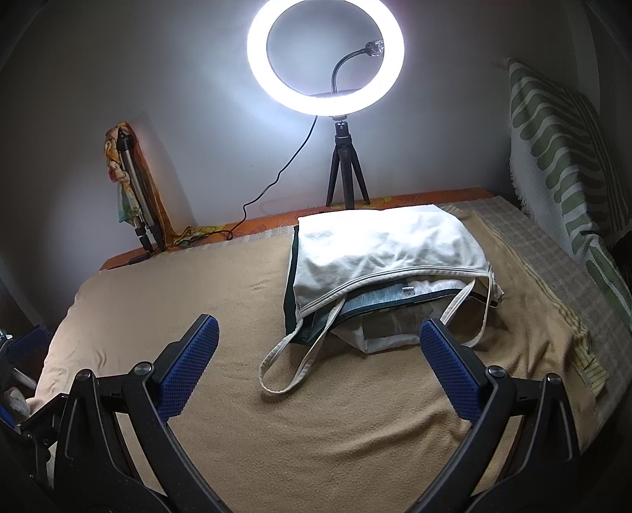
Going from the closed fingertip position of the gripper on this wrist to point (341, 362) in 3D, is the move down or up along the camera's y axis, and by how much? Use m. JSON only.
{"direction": "down", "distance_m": 0.089}

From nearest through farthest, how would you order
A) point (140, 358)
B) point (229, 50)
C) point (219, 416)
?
1. point (219, 416)
2. point (140, 358)
3. point (229, 50)

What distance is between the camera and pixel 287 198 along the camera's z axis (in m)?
0.558

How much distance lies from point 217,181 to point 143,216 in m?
0.206

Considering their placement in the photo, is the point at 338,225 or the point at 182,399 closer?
the point at 182,399

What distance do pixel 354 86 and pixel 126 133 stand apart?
1.623 feet

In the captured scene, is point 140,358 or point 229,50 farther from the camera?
point 229,50

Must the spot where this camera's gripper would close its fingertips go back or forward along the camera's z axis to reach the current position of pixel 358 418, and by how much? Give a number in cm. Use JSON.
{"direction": "forward", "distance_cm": 6.4}

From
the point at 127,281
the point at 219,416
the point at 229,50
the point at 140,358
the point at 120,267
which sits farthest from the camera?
the point at 120,267

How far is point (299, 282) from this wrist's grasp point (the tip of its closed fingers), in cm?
14.1

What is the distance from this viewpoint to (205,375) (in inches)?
9.80

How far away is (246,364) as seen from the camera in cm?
26.0

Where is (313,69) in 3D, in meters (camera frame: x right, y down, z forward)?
(-0.007, -0.335, 0.363)

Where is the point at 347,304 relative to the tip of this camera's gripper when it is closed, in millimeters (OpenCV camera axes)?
(31, 25, 133)

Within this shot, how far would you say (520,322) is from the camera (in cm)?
22.3

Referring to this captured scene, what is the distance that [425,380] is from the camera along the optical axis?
20.9cm

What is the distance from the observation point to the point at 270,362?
239 millimetres

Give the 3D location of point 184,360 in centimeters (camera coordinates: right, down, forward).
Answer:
(-4.9, 4.1, 7.2)

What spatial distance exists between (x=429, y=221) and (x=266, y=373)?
0.301 meters

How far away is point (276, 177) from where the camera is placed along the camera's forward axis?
20.67 inches

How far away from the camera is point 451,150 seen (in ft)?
1.699

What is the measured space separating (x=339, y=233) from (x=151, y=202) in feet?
1.507

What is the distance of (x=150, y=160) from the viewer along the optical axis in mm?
451

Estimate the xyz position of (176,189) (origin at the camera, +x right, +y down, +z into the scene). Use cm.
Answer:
(-34.3, -14.5, 50.7)

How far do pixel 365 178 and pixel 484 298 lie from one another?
15.72 inches

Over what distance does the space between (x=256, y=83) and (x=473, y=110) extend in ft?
1.726

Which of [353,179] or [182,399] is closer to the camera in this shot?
[182,399]
